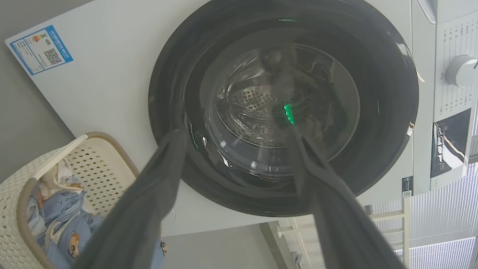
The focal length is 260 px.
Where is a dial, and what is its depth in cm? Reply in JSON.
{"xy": [461, 71], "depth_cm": 43.4}
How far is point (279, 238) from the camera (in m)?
2.018
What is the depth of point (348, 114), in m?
0.511
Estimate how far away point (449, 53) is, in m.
0.437
